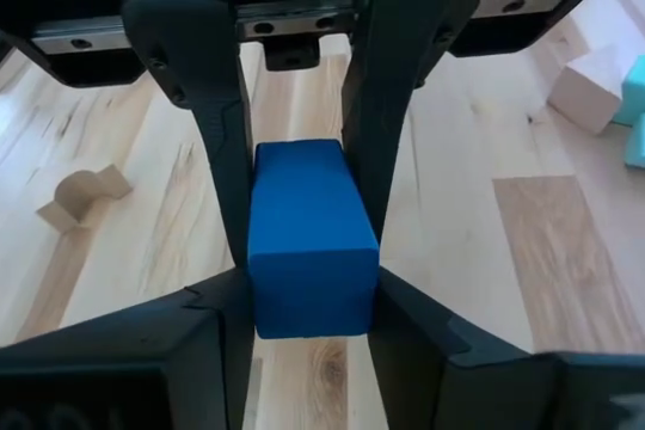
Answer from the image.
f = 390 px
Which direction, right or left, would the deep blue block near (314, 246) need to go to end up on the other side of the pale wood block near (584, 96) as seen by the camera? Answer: right
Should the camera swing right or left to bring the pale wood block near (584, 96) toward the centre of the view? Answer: right
